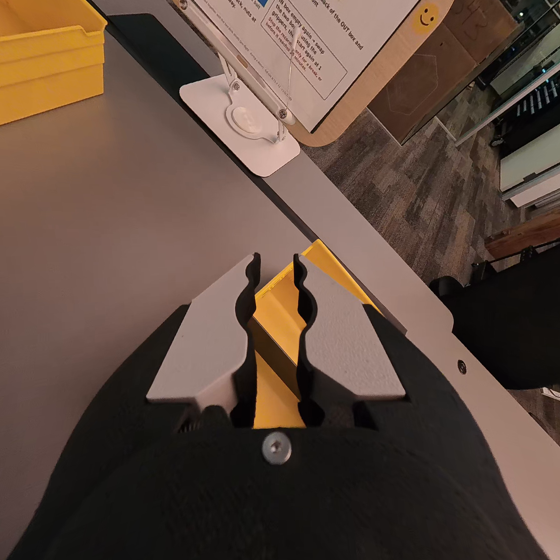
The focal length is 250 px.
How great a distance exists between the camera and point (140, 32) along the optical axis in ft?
1.50

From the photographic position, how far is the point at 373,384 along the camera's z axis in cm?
6.6

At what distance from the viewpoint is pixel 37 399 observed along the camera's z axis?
249 millimetres

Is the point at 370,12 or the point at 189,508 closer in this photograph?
the point at 189,508

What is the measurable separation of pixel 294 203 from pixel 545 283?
0.67m

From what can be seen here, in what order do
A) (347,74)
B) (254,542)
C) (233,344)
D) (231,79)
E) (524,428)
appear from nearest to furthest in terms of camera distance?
(254,542) → (233,344) → (347,74) → (231,79) → (524,428)

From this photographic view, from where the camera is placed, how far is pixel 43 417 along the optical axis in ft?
0.81

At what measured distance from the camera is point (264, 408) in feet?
1.12

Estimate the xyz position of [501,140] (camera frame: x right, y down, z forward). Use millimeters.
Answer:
(3302, -2081, 3630)

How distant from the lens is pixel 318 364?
72mm

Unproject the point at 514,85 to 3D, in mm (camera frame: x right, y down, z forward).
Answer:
(4333, -3592, 4488)

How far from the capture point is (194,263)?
365mm

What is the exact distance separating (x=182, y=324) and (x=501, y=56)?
6922 mm

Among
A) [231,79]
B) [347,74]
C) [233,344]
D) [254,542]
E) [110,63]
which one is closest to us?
[254,542]

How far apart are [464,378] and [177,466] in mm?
762

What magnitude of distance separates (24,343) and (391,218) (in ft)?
6.82

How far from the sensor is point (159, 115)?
16.46 inches

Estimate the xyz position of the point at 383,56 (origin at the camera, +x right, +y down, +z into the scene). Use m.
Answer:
(0.125, -0.271, 0.293)

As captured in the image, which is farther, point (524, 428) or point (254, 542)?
point (524, 428)

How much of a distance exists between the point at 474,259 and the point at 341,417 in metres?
2.89

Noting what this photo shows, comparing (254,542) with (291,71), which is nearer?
(254,542)

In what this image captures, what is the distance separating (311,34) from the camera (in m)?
0.30

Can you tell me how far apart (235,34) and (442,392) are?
462 mm
